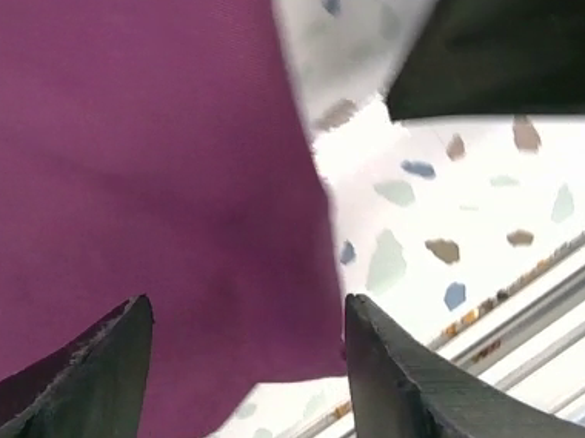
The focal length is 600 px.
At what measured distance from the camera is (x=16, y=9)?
0.24 meters

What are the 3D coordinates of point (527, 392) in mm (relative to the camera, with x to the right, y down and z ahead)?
(125, 93, 323)

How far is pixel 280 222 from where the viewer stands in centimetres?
27.7

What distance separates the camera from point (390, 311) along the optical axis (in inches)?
11.95

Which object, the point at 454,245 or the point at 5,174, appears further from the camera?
the point at 454,245

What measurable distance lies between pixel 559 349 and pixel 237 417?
0.17 m

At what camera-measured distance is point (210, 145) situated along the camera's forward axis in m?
0.26

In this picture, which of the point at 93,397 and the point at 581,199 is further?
the point at 581,199

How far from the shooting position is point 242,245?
0.28 m

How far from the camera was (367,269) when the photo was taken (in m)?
0.30

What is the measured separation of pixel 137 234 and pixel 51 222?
3.8cm

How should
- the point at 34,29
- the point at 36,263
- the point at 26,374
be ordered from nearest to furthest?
the point at 26,374 → the point at 34,29 → the point at 36,263

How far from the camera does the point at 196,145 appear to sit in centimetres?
26.1

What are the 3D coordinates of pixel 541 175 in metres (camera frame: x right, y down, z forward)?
(0.120, -0.021, 0.291)

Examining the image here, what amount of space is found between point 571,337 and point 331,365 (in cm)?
12.9

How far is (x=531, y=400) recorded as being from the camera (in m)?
0.32

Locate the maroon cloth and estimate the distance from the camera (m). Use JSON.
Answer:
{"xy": [42, 106], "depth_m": 0.251}

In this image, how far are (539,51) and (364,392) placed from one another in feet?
0.35
